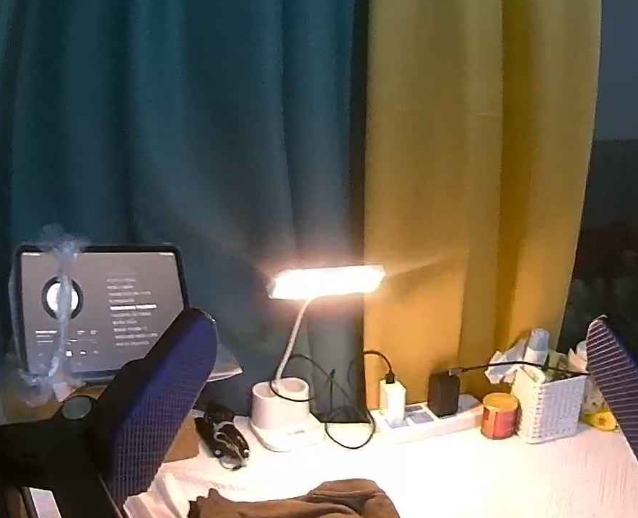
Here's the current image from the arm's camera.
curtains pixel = (x=263, y=73)
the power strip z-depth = 679mm
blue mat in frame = no
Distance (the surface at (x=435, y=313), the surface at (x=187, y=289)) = 370mm
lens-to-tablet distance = 526mm
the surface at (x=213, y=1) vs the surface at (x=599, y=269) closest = the surface at (x=213, y=1)
